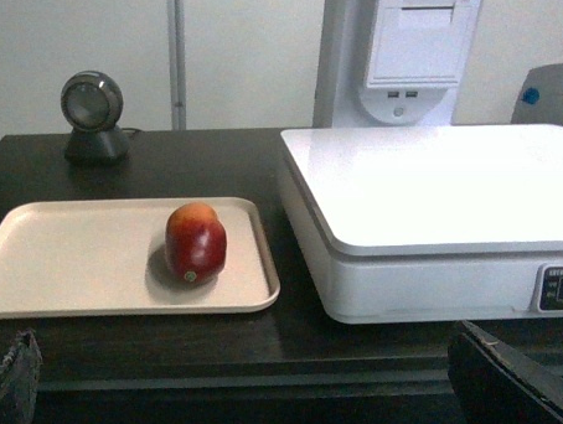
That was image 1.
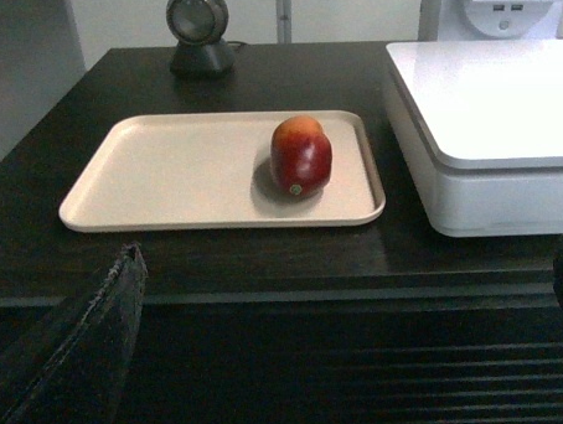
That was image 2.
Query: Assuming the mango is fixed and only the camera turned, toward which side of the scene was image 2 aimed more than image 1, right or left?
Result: left
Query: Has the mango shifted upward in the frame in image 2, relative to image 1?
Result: yes
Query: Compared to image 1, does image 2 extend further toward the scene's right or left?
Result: left
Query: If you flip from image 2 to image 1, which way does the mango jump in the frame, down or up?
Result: down
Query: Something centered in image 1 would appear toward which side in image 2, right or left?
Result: right
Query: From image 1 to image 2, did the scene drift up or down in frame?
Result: up
